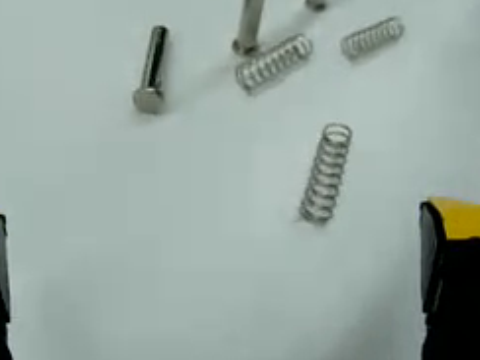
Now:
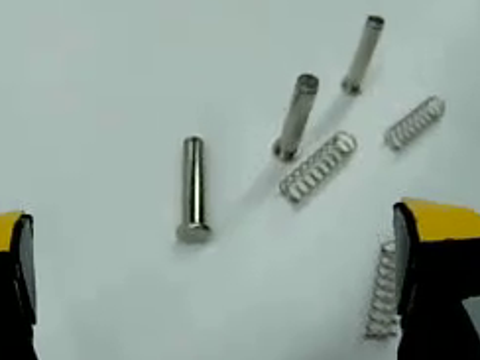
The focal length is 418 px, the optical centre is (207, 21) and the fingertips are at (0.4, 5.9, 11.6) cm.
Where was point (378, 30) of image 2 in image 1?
out of view
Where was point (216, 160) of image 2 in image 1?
[179, 48]
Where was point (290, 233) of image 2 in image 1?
[241, 115]
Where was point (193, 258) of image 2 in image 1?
[146, 126]
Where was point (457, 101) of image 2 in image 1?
[419, 29]
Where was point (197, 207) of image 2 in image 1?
[153, 75]
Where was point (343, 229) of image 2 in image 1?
[293, 119]
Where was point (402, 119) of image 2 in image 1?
[359, 31]
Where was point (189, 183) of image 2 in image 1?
[150, 59]
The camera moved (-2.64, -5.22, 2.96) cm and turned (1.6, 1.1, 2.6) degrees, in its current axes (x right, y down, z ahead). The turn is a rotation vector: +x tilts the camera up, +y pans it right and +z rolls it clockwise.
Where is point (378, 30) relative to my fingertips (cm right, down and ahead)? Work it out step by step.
Match in image 1: out of view, so can't triangulate
Depth: about 24.3 cm
Right of the camera: about 10.6 cm
Down from the camera: about 0.6 cm
From the fingertips = (right, down, depth) - fingertips = (10.6, 0.6, 24.3) - (0.4, 5.9, 11.6) = (10.2, -5.3, 12.7) cm
Between the fingers? no
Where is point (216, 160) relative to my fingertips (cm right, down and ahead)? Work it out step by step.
Match in image 1: (179, 48)
Lens distortion: small
Without the rotation = (179, 48) rotated by (-1.6, -1.1, -2.6) degrees = (172, 61)
Shift in y = 61 - 160 = -99 px
Pixels from centre = 61 - 21 = 40 px
Depth = (focal length * move down - pixels from centre * move ahead) / shift = (418 * (-5.22) - 40 * 2.96) / (-99) = (-2181.96 - 118.4) / (-99) = -2300.36 / (-99) = 23.2 cm
Right of the camera: about 0.5 cm
Down from the camera: about 8.1 cm
From the fingertips = (right, down, depth) - fingertips = (0.5, 8.1, 23.2) - (0.4, 5.9, 11.6) = (0.1, 2.2, 11.6) cm
Between the fingers? no
